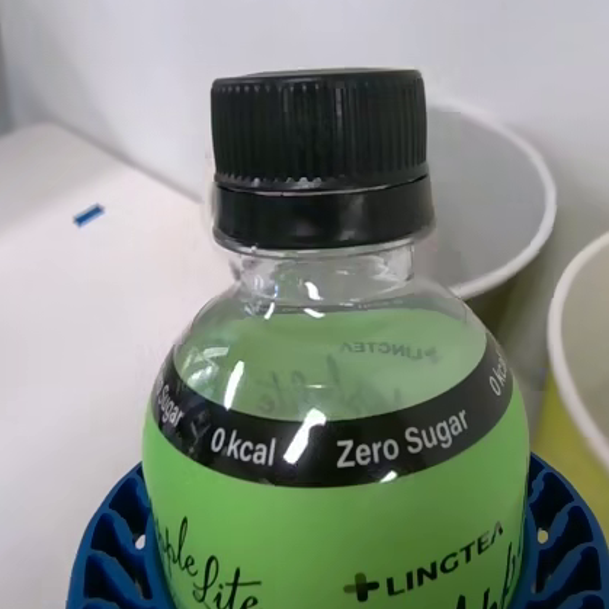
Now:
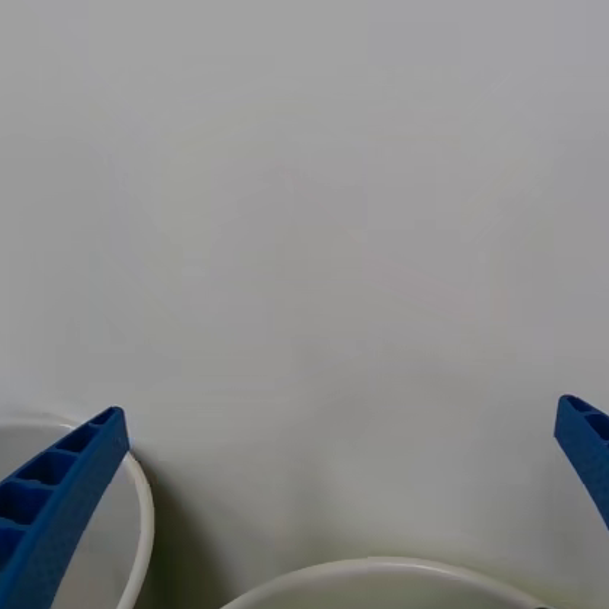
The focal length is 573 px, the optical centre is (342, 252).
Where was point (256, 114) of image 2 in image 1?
out of view
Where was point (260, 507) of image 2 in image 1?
out of view
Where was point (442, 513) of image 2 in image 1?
out of view
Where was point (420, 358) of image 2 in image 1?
out of view
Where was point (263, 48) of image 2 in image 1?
out of view
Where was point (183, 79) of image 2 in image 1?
out of view
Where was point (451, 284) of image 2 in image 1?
out of view
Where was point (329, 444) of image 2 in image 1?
out of view
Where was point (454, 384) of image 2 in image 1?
out of view
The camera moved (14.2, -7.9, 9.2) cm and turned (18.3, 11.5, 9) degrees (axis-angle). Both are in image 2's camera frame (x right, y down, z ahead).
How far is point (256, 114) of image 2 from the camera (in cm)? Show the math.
In image 1: out of view, so can't triangulate
Depth ≈ 20.9 cm
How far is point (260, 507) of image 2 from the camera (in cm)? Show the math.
In image 1: out of view, so can't triangulate
Depth ≈ 28.8 cm
